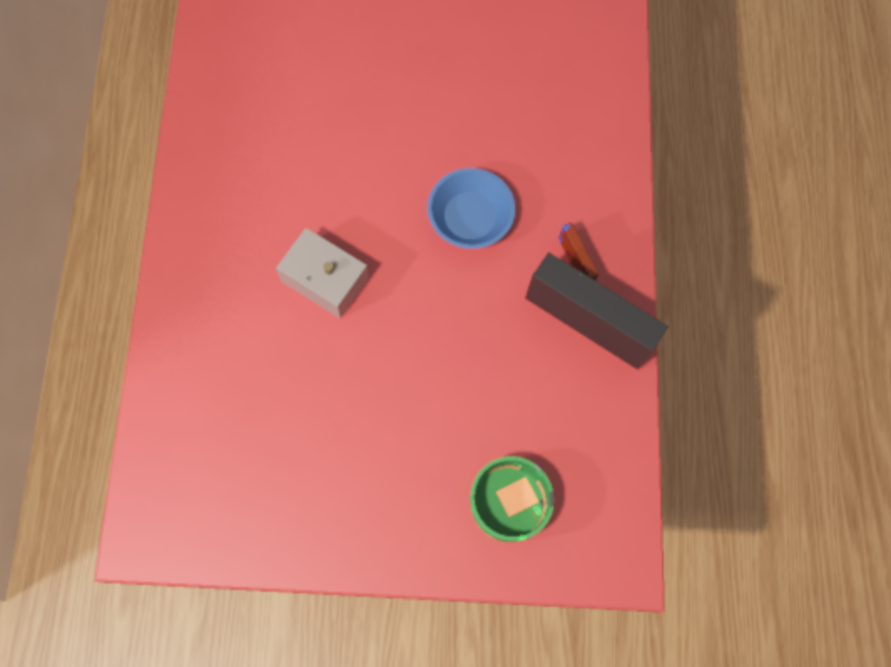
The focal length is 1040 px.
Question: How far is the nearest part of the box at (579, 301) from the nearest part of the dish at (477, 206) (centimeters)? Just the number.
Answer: 5.1

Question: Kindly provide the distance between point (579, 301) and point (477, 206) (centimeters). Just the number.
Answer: 16.8

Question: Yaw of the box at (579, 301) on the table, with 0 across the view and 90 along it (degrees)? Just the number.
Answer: 34

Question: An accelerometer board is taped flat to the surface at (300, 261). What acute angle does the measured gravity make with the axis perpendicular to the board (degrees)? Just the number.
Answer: 0

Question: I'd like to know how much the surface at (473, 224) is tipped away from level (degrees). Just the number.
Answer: 0

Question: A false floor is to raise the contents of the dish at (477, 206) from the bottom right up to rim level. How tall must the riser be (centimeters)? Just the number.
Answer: 2.0

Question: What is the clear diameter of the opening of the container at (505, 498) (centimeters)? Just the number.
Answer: 6.9

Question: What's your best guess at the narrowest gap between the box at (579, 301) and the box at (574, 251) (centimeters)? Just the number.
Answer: 1.3

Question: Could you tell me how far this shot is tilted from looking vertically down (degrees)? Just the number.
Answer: 17

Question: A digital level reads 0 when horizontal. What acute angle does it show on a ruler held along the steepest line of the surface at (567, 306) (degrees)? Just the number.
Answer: 89

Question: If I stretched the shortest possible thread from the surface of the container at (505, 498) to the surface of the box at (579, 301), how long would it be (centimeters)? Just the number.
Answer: 14.2

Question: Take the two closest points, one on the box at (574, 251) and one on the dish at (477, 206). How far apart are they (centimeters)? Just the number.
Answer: 4.9

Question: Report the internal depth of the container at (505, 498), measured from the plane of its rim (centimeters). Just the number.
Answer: 3.4

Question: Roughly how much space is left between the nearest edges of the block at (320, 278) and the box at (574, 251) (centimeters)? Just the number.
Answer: 19.8

